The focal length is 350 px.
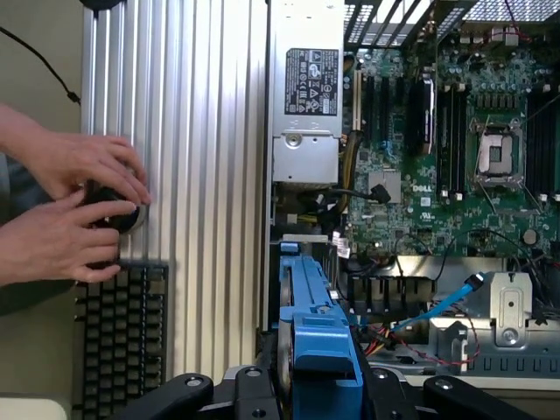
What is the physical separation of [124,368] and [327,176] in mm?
380

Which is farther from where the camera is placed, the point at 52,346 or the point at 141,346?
the point at 52,346

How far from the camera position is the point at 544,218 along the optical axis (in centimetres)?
47.8

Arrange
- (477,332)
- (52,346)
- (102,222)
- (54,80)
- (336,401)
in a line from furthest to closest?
1. (54,80)
2. (52,346)
3. (102,222)
4. (477,332)
5. (336,401)

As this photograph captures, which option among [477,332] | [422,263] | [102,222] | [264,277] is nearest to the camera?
[264,277]

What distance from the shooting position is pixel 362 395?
94 mm

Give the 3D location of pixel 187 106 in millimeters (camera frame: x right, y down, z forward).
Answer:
(-134, -157, 501)

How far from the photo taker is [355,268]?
479 millimetres

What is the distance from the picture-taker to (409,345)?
39.7cm

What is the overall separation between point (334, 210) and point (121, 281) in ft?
0.99

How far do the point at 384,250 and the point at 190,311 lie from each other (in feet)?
0.95

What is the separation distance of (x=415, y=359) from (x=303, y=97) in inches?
12.32

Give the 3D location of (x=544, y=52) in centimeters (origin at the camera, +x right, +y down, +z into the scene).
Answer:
(37.1, -22.6, 47.6)

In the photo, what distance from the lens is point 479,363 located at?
1.297 feet

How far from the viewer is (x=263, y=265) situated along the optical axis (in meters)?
0.33

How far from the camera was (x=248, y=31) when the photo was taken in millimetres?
499

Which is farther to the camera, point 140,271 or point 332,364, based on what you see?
point 140,271

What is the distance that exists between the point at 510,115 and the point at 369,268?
0.958 feet

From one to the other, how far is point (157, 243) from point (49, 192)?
0.15m

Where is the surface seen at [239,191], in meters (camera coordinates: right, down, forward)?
(-0.058, -0.033, 0.500)

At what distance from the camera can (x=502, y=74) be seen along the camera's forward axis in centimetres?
47.7

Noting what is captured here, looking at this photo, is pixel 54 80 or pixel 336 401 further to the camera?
pixel 54 80

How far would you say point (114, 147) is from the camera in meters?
0.44
